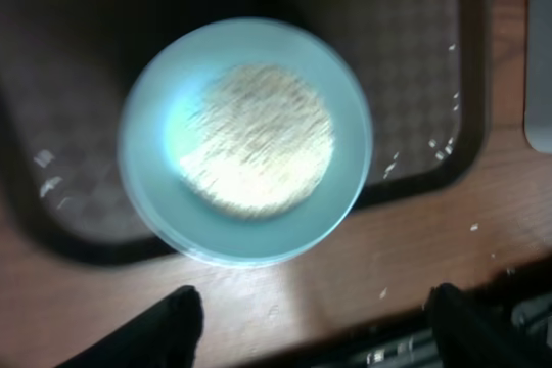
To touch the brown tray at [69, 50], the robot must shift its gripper 125 mm to the left, 60 mm up and 111 mm forward.
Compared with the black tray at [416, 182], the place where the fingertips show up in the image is lower.
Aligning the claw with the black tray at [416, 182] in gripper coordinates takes 76 mm to the right and 33 mm down.
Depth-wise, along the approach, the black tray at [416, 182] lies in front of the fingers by 148 mm.
